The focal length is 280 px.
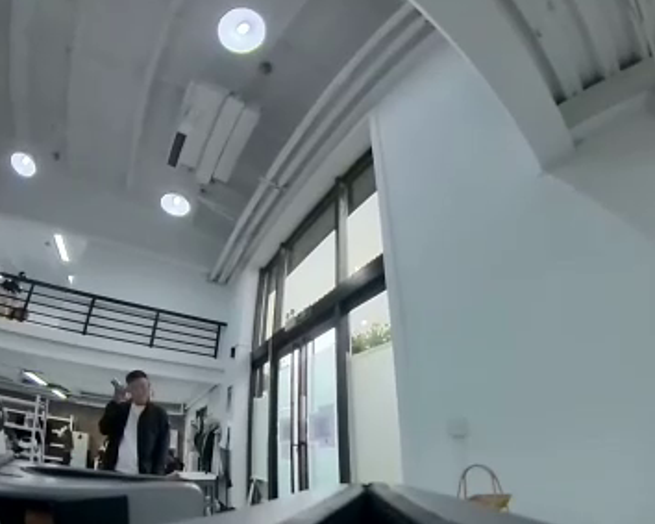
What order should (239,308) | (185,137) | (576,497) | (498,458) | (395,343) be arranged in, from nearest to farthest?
1. (576,497)
2. (498,458)
3. (395,343)
4. (185,137)
5. (239,308)

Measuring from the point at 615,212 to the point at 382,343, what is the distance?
1.902 m

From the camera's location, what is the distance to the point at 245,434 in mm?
3997

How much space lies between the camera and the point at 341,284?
298.2 centimetres

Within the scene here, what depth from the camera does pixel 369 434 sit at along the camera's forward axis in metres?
2.002

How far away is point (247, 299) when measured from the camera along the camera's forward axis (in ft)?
18.172

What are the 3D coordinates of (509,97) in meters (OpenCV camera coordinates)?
(0.728, -0.754, 1.031)

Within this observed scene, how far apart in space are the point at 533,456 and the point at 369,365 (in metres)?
1.659

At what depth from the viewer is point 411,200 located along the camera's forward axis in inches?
82.90

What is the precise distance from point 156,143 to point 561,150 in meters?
5.553

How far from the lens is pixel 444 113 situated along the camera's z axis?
219.6cm

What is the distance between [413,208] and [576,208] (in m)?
1.133

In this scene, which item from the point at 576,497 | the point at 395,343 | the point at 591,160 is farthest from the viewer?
the point at 395,343

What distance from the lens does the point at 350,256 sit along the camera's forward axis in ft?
10.687

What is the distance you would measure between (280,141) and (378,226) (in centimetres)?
264.9

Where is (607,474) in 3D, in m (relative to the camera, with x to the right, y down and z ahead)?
(1.008, 0.694, 0.497)

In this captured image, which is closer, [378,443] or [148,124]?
[378,443]

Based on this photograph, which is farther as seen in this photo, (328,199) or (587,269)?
(328,199)

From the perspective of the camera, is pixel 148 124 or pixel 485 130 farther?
pixel 148 124

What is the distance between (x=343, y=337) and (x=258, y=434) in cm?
251.3

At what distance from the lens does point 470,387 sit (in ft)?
3.747

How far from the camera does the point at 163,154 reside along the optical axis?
189.26 inches

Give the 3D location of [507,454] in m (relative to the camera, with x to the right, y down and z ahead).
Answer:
(0.772, 0.791, 0.845)
